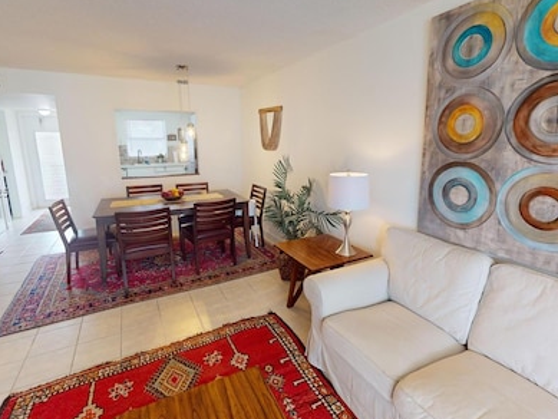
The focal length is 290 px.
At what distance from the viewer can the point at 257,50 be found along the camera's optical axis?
2.85 meters

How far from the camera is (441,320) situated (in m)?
1.66

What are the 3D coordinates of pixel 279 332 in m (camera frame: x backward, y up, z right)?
(-2.30, -0.93, 0.01)

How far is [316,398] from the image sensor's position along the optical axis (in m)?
1.74

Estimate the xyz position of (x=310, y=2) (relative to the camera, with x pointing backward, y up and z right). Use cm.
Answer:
(-184, 137, 21)

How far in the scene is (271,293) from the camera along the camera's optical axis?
2.87 m

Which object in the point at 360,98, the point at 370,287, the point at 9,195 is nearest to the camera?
the point at 370,287

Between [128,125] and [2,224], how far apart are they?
2.72 meters

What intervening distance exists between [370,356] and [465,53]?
1792 millimetres

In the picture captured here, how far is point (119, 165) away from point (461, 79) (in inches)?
172

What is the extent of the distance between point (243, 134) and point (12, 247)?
3.69 metres

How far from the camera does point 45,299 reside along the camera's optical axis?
9.31ft

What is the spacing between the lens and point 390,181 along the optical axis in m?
2.28

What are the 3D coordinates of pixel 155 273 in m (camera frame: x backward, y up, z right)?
(-3.32, -0.69, -1.36)

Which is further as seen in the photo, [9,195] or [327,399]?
[9,195]

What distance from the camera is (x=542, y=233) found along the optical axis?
148 centimetres

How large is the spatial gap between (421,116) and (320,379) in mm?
1853

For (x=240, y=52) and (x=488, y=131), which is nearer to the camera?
(x=488, y=131)

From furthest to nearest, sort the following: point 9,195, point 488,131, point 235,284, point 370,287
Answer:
point 9,195
point 235,284
point 370,287
point 488,131

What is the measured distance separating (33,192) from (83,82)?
391 centimetres

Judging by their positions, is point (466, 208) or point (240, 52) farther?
point (240, 52)

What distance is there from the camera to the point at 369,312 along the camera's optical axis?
5.93ft

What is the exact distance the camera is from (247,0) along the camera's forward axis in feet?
5.93
